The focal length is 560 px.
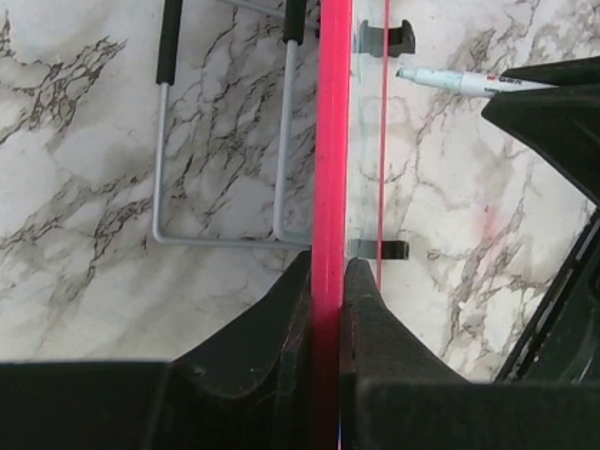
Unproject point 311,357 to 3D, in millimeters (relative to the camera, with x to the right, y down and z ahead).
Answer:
(2, 21, 89)

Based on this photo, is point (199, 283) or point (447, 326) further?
point (447, 326)

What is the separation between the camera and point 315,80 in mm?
380

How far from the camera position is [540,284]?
1.609ft

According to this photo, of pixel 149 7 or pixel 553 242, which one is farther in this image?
pixel 553 242

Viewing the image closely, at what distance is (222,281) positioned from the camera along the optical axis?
1.151ft

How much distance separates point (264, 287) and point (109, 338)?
9.5 centimetres

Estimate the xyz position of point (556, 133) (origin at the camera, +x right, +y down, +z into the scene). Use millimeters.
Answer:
(108, -38, 225)

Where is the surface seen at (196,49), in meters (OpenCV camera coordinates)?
(-0.062, -0.106, 0.341)

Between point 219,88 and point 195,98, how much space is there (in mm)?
17

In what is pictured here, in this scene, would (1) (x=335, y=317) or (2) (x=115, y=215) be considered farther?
(2) (x=115, y=215)

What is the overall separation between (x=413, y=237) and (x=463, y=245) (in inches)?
2.07

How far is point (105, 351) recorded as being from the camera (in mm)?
320

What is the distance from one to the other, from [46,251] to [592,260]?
46.5cm

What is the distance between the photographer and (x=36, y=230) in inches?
11.95

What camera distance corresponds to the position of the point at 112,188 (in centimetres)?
32.0

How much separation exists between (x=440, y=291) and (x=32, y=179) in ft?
0.96

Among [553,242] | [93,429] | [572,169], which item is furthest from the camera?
[553,242]

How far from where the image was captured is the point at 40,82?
30.3 centimetres

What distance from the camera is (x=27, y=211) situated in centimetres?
30.2

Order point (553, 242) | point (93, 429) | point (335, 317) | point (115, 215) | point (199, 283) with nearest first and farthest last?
point (93, 429)
point (335, 317)
point (115, 215)
point (199, 283)
point (553, 242)

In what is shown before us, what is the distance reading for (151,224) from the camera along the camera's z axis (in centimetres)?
33.0

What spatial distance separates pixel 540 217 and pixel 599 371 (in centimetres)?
17.1
